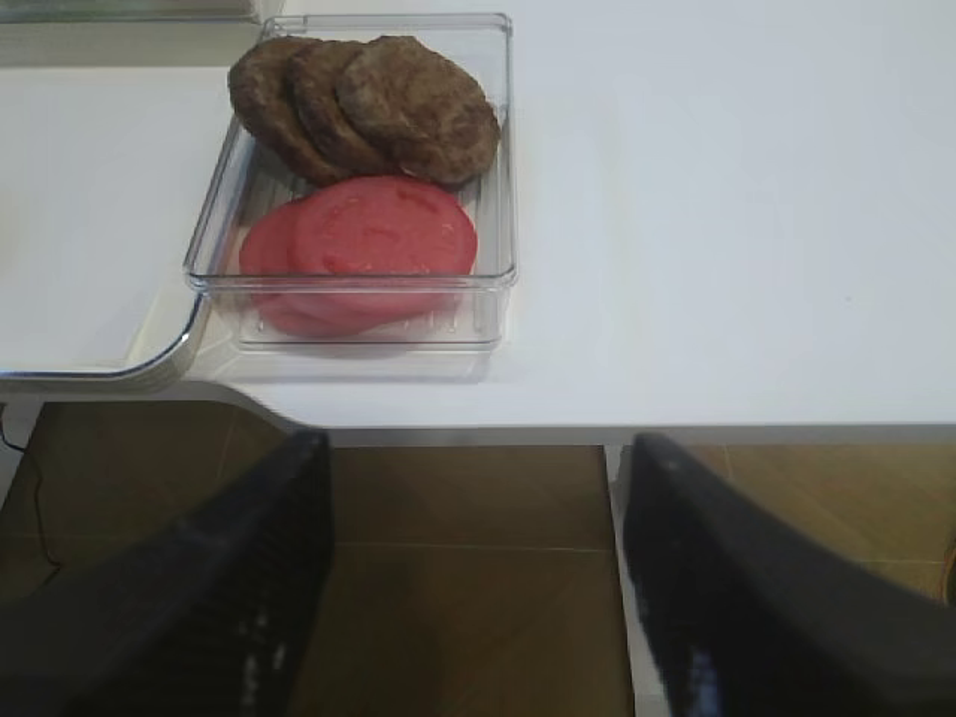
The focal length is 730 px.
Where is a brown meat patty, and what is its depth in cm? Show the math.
Pixel: (410, 100)
Edge pixels: (358, 55), (487, 166)
Apparent size = √((487 - 358)² + (166 - 55)²) = 170 px
True size ≈ 8.1 cm
Distance from the camera = focal length · true size / apparent size = 730 · 8.1 / 170 = 34.8 cm
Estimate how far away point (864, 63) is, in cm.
45.5
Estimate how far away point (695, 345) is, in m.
0.330
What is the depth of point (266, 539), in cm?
9.2
